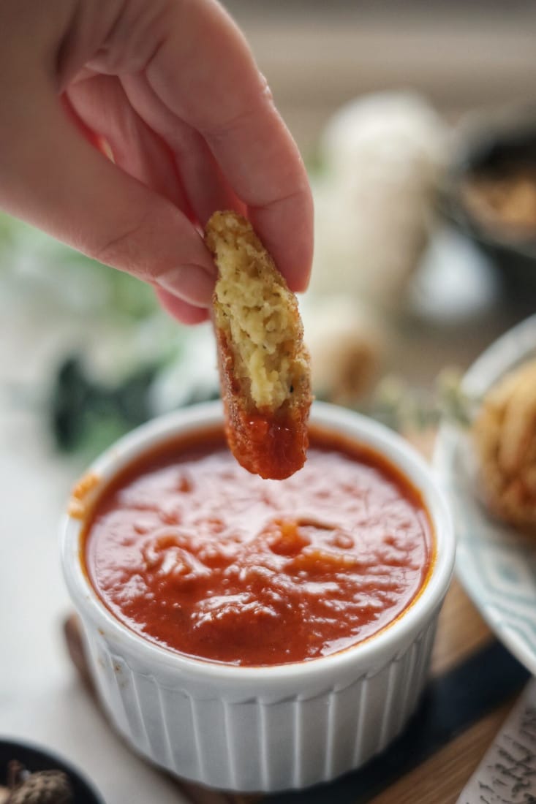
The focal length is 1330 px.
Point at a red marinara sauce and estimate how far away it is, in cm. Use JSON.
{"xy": [259, 550], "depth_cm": 29.4}
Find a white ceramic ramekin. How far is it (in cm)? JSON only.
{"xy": [264, 699], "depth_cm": 27.1}
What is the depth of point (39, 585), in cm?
36.9
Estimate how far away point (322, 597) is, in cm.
28.4
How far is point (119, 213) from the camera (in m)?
0.256
